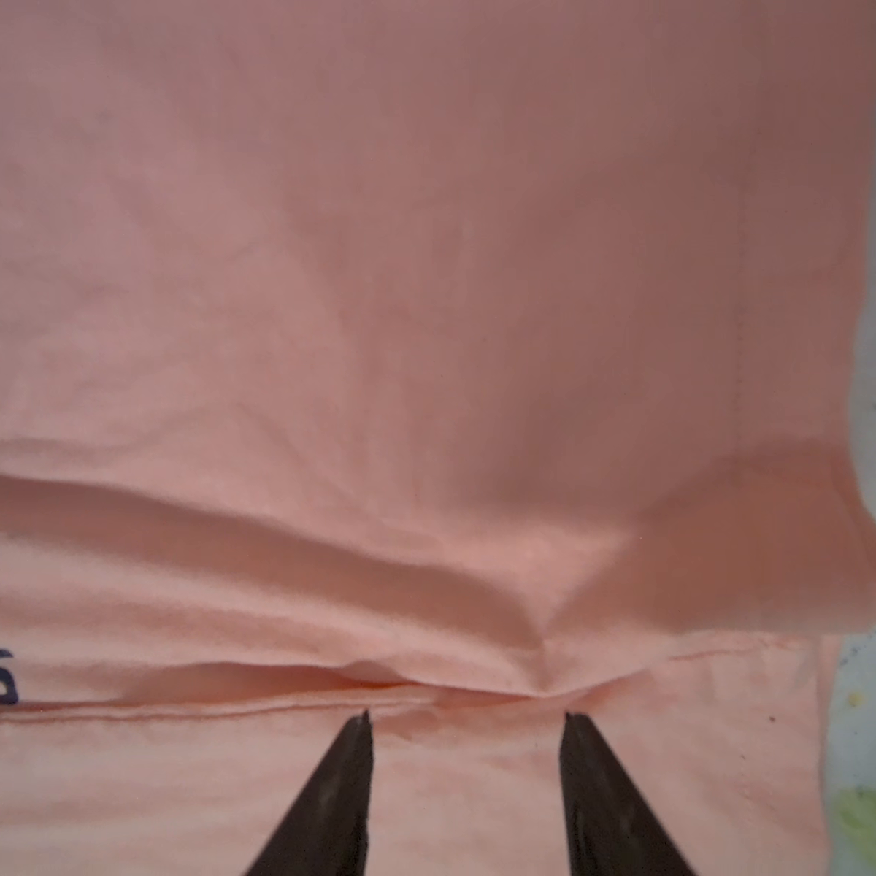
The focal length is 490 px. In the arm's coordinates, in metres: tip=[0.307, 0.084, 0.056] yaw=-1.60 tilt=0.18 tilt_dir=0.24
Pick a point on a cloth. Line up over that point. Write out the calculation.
Cloth: pixel (317, 336)
Where the gripper would land: (470, 614)
Error right in the image ≈ -0.036 m
Error up in the image ≈ 0.068 m
Image right, in the arm's axes = (cos(yaw), sin(yaw)) = (cos(-1.60), sin(-1.60)) = (-0.029, -1.000)
Image up, in the arm's axes = (-sin(yaw), cos(yaw)) = (1.000, -0.029)
Move = error right · image right + error up · image up = -0.036 · (-0.029, -1.000) + 0.068 · (1.000, -0.029) = (0.069, 0.034) m
Goal = tip + move = (0.307, 0.084) + (0.069, 0.034) = (0.376, 0.118) m
Distance to move = √(0.069² + 0.034²) = 0.077 m
Lined up before moving (within 0.02 m)? 0.077 ≥ 0.02, so no
